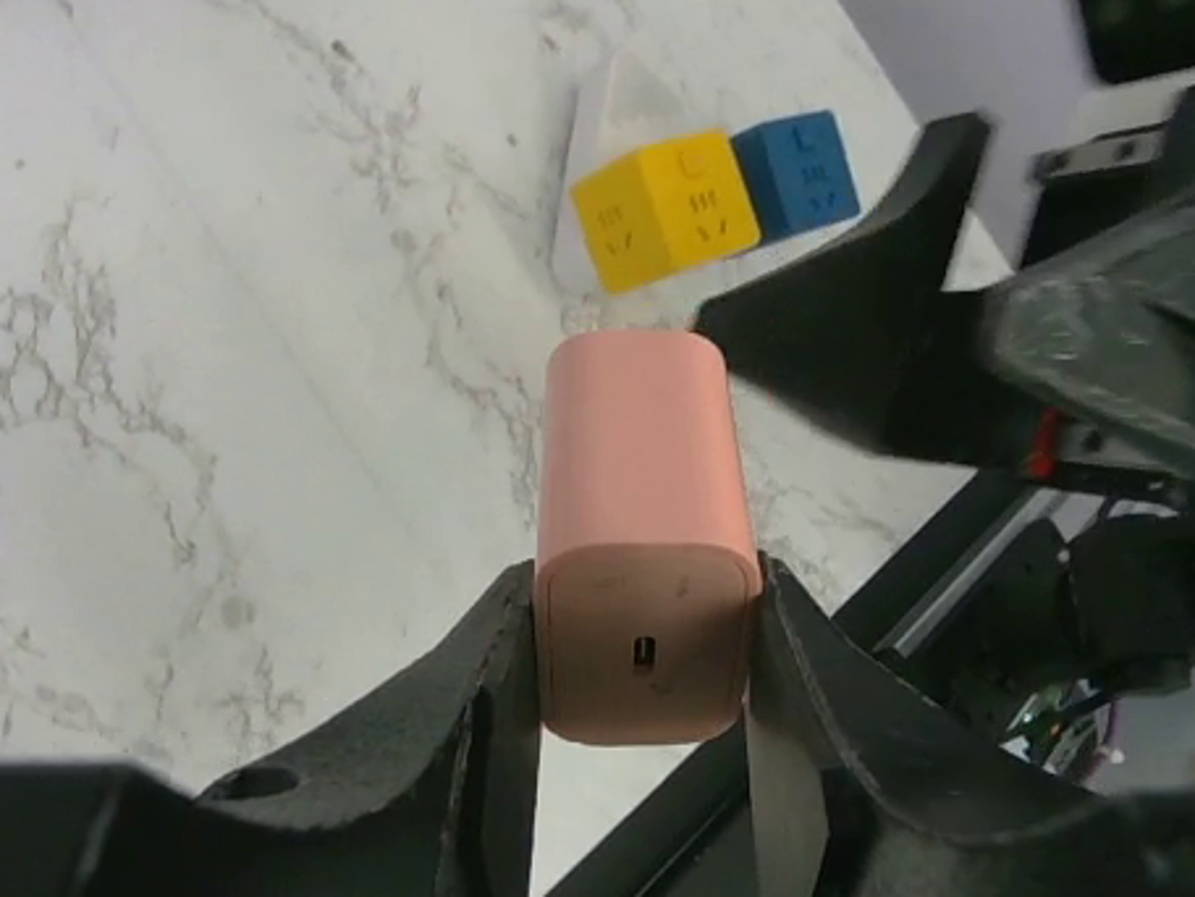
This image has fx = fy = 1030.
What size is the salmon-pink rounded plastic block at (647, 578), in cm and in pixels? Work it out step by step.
Physical span ≈ 5.9 cm
Edge pixels: (647, 331), (647, 743)
Apparent span = 743 − 331 = 412 px
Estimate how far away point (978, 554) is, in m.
0.640
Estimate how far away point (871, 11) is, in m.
0.812
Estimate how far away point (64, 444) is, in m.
0.387
